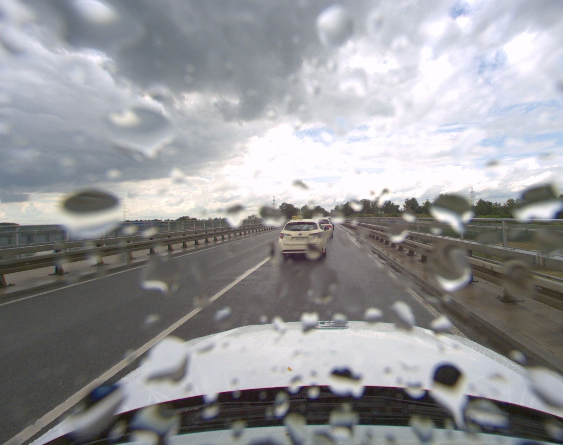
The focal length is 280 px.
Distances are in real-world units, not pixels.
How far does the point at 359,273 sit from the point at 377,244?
21.5 ft

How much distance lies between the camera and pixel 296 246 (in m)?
9.70

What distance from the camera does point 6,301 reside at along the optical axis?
628 cm

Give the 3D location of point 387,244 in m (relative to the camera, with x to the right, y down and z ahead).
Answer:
(5.19, 1.07, 13.05)

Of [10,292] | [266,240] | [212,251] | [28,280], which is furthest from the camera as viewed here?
[266,240]

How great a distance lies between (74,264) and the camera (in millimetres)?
10289

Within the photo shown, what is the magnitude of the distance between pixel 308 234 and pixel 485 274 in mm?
6008

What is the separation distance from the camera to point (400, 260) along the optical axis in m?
8.44

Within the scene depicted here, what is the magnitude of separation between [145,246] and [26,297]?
521 centimetres

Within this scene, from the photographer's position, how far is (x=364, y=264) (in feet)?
27.5

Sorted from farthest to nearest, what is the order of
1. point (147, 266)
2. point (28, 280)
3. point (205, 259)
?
1. point (205, 259)
2. point (147, 266)
3. point (28, 280)

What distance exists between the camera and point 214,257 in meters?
11.3

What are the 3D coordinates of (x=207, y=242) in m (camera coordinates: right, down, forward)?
(-4.26, 1.16, 17.80)

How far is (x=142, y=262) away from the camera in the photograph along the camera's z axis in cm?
1064

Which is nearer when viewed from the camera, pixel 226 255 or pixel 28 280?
pixel 28 280

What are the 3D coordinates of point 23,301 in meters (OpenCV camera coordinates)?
(-4.78, 1.47, 6.13)

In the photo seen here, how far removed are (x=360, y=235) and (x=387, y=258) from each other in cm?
1131

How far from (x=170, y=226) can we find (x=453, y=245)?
17955mm

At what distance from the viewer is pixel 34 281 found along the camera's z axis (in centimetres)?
770

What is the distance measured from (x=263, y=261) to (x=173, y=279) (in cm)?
318

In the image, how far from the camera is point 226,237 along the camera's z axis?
21019mm

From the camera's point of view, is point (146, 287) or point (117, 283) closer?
point (146, 287)
